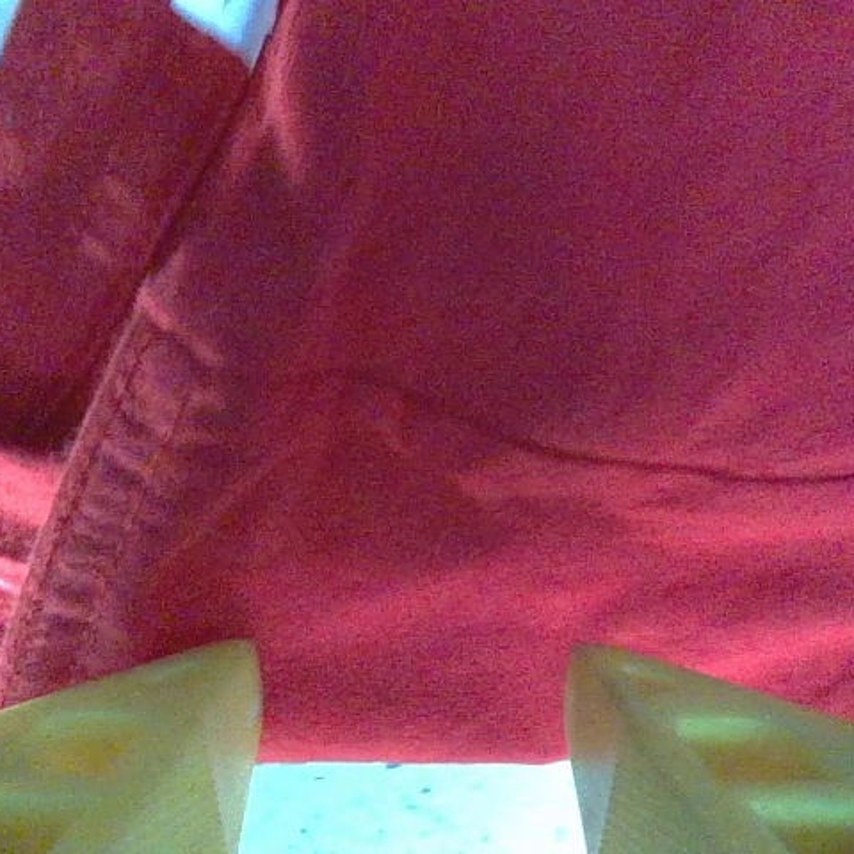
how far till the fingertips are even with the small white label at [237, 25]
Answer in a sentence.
Moving straight along its axis, the tool tip reaches the level of the small white label at [237, 25] after 2.6 cm.

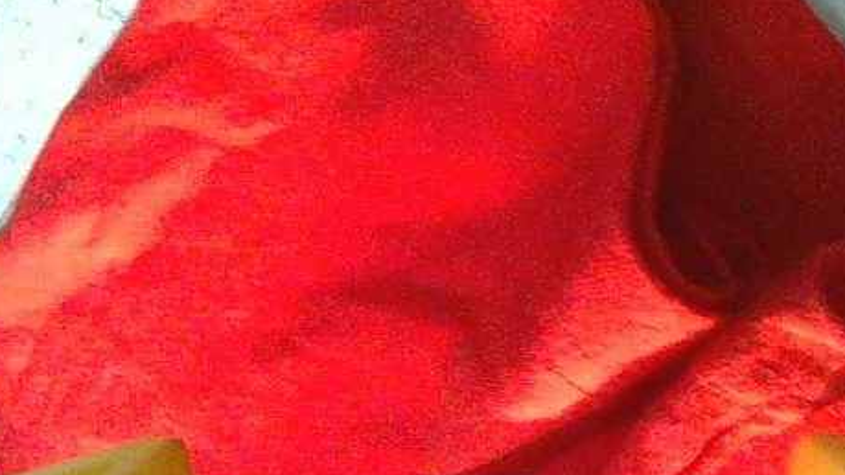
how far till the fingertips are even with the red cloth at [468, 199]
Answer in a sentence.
Moving straight along its axis, the tool tip reaches the level of the red cloth at [468, 199] after 4.4 cm.

